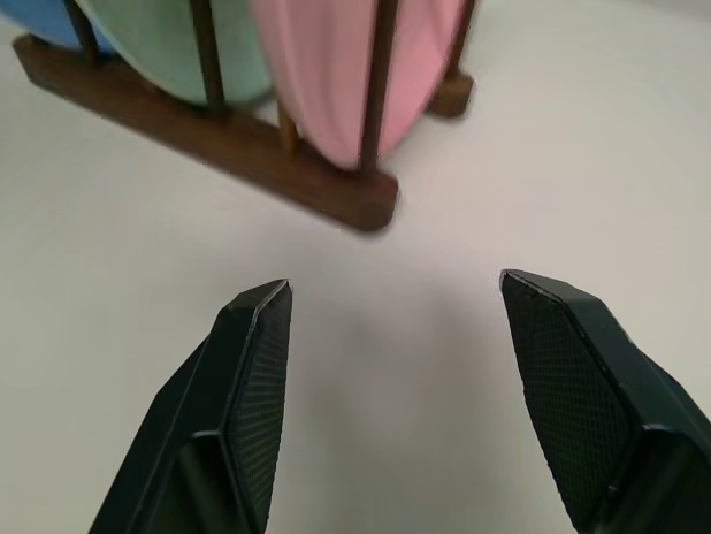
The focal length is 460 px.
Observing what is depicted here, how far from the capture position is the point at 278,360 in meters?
0.083

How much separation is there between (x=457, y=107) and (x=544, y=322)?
188mm

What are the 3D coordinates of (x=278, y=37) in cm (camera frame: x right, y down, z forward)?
(-2.1, -6.3, 12.4)

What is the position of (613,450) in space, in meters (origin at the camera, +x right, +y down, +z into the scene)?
(0.035, 0.025, 0.062)

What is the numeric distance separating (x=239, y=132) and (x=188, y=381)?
0.160 meters

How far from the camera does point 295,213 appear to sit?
199 millimetres

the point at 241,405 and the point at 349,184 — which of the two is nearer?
the point at 241,405

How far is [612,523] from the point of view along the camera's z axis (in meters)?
0.064

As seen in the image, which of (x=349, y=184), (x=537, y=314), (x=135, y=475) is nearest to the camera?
(x=135, y=475)

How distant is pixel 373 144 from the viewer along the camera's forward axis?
0.170 m

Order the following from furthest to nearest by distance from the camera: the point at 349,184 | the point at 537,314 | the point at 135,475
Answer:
the point at 349,184
the point at 537,314
the point at 135,475

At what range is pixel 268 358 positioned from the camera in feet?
0.250

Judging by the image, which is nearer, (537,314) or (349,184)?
(537,314)

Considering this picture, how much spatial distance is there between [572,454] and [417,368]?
7.3cm

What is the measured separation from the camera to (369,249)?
0.619ft

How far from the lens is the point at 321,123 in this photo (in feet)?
0.513

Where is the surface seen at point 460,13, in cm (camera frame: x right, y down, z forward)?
(5.1, -12.4, 21.9)

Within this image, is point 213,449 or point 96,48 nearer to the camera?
point 213,449

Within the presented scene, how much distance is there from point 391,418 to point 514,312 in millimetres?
53

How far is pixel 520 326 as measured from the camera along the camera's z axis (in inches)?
3.65

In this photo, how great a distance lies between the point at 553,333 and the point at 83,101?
249 mm

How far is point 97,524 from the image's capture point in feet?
0.174

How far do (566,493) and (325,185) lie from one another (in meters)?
0.143
